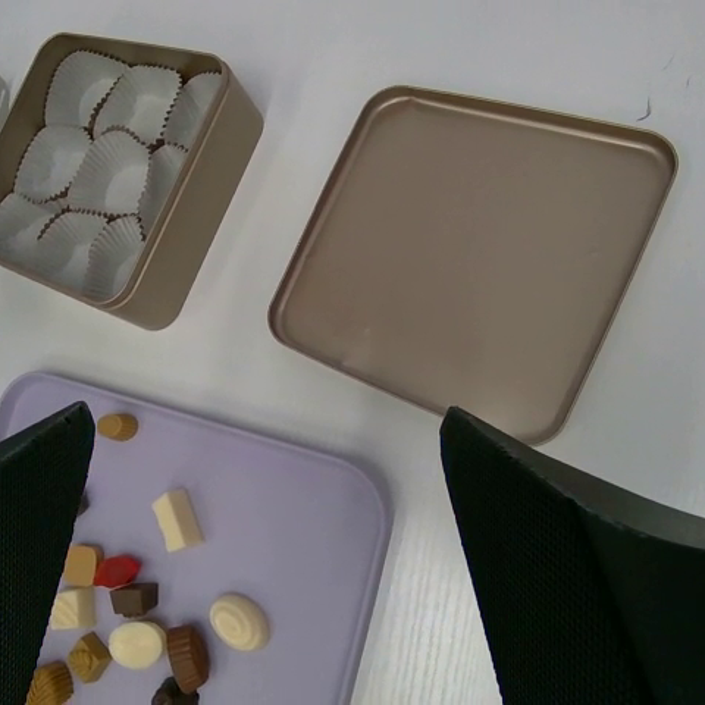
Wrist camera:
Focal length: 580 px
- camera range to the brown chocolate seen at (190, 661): 32.8 centimetres.
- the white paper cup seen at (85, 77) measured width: 4.4 centimetres.
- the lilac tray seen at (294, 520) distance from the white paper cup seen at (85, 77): 38.0 centimetres.
